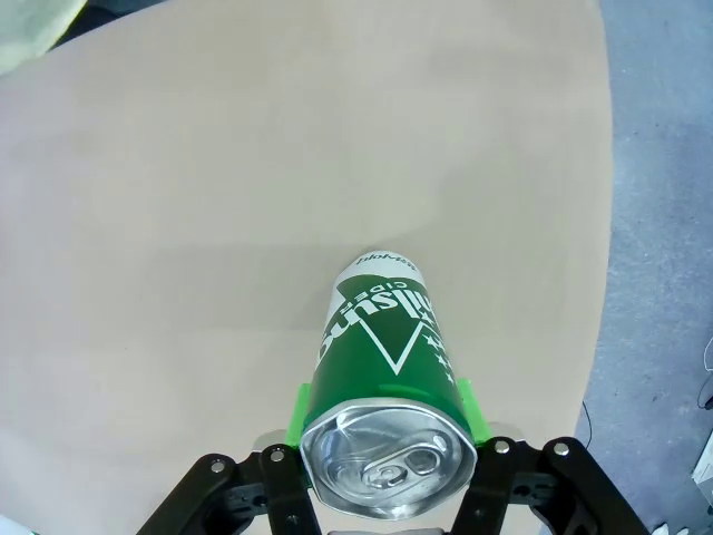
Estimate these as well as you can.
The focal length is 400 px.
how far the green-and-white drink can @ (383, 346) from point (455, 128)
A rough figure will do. about 149 mm
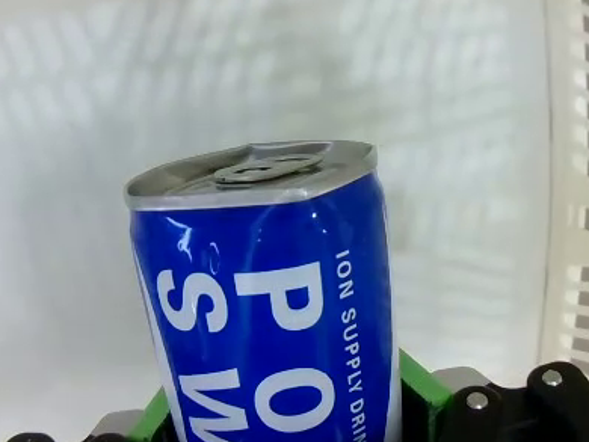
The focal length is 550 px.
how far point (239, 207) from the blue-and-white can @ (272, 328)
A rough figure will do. about 21 mm
